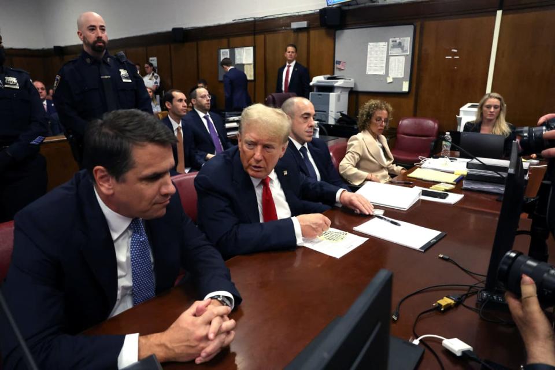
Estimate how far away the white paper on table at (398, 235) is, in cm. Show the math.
Edges: (353, 228), (444, 235)
Actual size across the line of sight ≈ 38.2 cm
Size in the image = √((444 − 353)² + (235 − 228)²) = 91 px
Focal length ≈ 380 px
Depth = focal length × actual size ÷ size in the image = 380 × 38.2 ÷ 91 = 159.5 cm
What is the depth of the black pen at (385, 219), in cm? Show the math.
Edges: (374, 214), (400, 225)
Actual size across the line of sight ≈ 12.7 cm
Size in the image = √((400 − 374)² + (225 − 214)²) = 28 px
Depth = focal length × actual size ÷ size in the image = 380 × 12.7 ÷ 28 = 172.4 cm
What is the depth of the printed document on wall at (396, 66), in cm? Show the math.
Edges: (396, 55), (396, 78)
Actual size across the line of sight ≈ 31.6 cm
Size in the image = 78 − 55 = 23 px
Depth = focal length × actual size ÷ size in the image = 380 × 31.6 ÷ 23 = 522.1 cm
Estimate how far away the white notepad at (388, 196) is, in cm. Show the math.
Edges: (355, 192), (418, 200)
Actual size across the line of sight ≈ 34.0 cm
Size in the image = √((418 − 355)² + (200 − 192)²) = 64 px
Depth = focal length × actual size ÷ size in the image = 380 × 34.0 ÷ 64 = 201.9 cm
